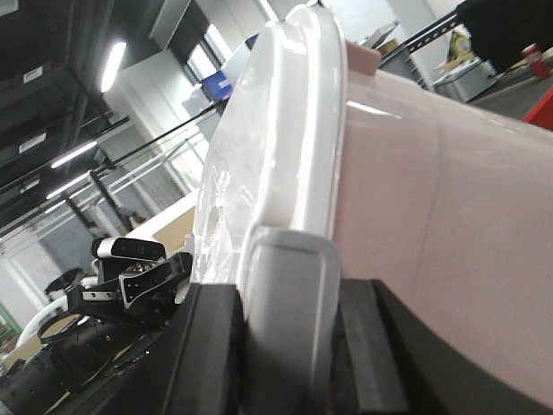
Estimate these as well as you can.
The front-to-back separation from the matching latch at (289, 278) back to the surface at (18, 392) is 34.2 centimetres.
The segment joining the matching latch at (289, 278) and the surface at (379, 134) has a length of 6.0 centimetres.
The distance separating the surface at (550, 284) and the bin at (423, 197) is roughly 5.6 centimetres.
